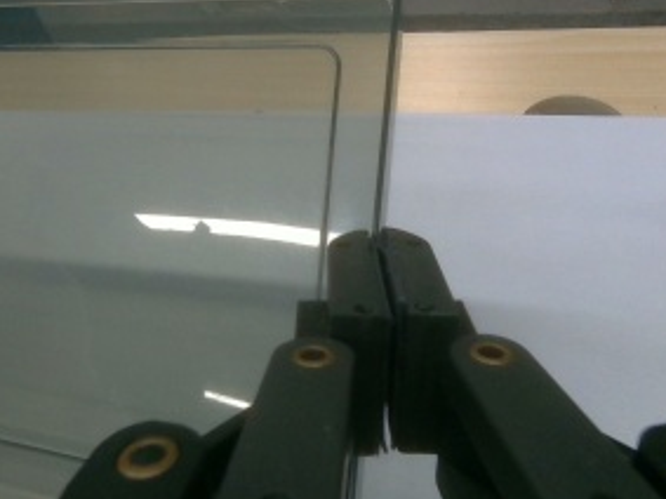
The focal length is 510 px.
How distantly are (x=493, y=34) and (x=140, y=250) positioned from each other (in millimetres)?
234

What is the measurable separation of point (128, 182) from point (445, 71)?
180 mm

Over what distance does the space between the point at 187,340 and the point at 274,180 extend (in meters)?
0.079

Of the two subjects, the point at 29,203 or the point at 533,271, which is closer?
the point at 533,271

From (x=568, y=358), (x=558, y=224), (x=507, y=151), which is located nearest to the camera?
(x=568, y=358)

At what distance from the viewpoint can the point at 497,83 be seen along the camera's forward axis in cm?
27.4

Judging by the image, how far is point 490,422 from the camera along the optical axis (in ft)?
0.193

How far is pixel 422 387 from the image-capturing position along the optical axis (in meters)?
0.080

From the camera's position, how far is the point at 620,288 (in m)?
0.176

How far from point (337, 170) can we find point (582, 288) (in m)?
0.105

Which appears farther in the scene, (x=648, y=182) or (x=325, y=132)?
(x=325, y=132)

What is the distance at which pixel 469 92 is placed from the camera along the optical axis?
272mm

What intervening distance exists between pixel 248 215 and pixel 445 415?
0.154 m

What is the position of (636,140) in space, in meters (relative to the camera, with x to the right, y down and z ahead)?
(0.126, -0.046, 0.211)

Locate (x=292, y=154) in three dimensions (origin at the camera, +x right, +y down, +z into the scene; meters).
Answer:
(-0.018, -0.043, 0.229)

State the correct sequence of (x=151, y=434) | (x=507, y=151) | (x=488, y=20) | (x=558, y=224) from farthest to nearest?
(x=488, y=20) > (x=507, y=151) > (x=558, y=224) > (x=151, y=434)

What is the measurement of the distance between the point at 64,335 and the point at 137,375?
0.038 metres

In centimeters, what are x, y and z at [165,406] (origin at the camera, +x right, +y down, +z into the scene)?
(-5.7, 5.3, 17.4)

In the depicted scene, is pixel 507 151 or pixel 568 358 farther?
pixel 507 151

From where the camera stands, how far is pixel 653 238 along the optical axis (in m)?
0.185

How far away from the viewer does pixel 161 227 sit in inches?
8.65

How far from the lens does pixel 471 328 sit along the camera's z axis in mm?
81

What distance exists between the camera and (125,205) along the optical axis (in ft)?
0.760
